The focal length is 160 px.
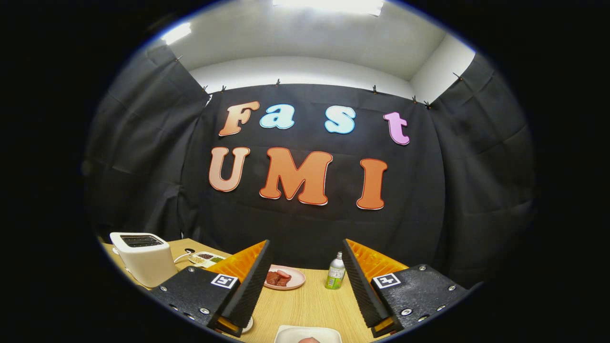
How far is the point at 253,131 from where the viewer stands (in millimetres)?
965

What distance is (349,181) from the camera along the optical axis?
0.823m

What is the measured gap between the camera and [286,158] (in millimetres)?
870

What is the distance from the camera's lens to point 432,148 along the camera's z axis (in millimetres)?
849

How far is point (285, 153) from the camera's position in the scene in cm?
88.1

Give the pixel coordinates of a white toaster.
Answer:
(143, 258)

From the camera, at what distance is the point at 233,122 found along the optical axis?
1.010 metres

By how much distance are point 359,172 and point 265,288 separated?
0.779 meters

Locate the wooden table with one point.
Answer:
(305, 304)

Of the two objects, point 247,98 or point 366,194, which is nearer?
point 366,194

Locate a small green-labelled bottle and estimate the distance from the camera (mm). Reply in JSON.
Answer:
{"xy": [336, 271], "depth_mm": 429}

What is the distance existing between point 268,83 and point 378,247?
188.0cm

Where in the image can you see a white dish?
(308, 333)

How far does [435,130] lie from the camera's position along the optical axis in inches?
34.83

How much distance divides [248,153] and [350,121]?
2.275 ft

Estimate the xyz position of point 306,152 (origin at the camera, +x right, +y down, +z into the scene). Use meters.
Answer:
(-0.019, -0.166, 0.878)

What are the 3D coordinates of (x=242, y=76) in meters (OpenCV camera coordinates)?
(-0.919, -1.593, 1.572)

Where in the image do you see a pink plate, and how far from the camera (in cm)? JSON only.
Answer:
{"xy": [296, 280], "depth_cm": 47.9}

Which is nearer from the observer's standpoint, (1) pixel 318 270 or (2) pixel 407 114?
(1) pixel 318 270

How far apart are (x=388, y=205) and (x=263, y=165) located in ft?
2.483

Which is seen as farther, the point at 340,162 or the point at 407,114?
the point at 407,114

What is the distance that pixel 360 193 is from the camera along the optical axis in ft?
2.658
